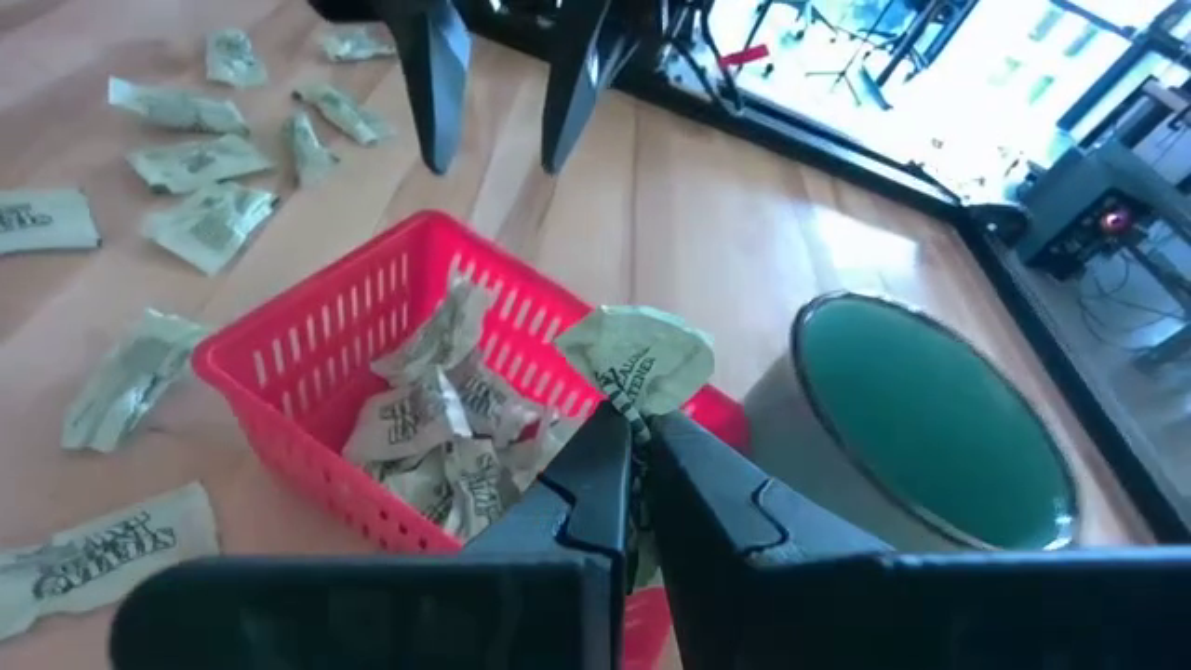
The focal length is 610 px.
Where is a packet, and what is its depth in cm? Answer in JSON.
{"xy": [146, 361], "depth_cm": 21.1}
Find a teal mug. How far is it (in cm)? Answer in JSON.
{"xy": [899, 430], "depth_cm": 25.7}
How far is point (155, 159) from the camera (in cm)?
27.7
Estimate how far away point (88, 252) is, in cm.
24.1
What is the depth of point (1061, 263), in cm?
298.7
